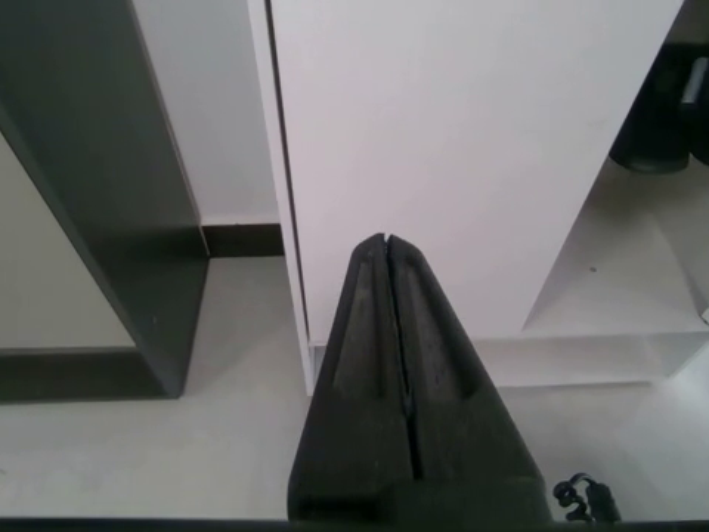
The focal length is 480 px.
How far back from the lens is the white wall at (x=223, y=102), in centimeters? It's 64.9 centimeters away.
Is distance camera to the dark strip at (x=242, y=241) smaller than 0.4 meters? no
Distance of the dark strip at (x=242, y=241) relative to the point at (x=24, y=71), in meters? My estimate is 0.495 meters.
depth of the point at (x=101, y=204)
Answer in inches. Its depth is about 18.9 inches.
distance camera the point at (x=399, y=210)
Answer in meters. I'd estimate 0.420 meters.
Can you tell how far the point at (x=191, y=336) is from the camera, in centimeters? The depth is 74.3 centimeters.
